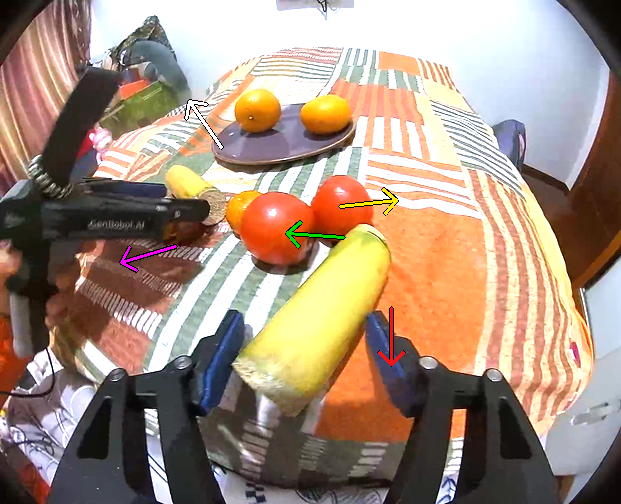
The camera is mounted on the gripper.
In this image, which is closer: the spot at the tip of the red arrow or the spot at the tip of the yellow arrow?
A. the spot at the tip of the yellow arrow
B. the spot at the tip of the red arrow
B. the spot at the tip of the red arrow
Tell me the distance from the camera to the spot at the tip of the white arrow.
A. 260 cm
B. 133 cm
B. 133 cm
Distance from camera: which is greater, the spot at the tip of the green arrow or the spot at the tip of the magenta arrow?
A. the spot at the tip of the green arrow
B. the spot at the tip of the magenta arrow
B. the spot at the tip of the magenta arrow
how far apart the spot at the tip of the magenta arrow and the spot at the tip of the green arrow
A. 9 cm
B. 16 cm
B. 16 cm
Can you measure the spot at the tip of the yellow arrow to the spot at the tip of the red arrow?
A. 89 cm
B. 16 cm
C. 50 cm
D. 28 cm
B. 16 cm
